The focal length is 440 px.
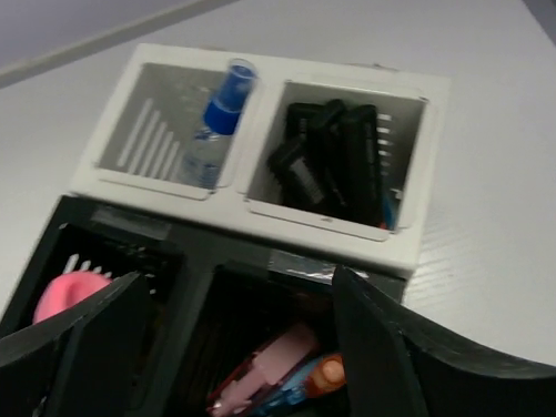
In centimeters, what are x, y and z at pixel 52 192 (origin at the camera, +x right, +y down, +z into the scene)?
(-21.0, -1.5, 39.8)

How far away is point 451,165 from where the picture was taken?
0.35 meters

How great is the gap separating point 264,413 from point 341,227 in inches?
5.52

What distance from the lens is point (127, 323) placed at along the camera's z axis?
0.12 m

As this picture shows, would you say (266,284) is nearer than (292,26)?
Yes

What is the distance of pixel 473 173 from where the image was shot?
348 millimetres

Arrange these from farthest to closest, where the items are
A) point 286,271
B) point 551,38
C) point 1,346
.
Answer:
point 551,38
point 286,271
point 1,346

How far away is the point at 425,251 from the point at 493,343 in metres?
0.08

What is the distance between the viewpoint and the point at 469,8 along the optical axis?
0.41m

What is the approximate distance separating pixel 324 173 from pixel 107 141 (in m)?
0.13

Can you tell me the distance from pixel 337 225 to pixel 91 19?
1.371 feet

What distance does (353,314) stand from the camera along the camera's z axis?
0.397 feet

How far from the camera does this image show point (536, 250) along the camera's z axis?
318 millimetres

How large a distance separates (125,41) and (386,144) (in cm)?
33.6

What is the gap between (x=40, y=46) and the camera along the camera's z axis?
48.4cm

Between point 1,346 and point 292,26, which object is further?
point 292,26

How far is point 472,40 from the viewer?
15.67 inches

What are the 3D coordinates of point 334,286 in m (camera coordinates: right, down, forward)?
(0.019, 0.026, 0.149)

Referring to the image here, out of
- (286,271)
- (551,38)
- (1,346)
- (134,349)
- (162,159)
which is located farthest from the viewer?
(551,38)

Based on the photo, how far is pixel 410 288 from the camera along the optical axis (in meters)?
0.32

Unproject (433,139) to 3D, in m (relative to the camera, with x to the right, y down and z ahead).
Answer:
(0.075, -0.034, 0.218)

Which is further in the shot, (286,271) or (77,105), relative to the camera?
(77,105)

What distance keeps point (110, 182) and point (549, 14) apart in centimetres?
41.3
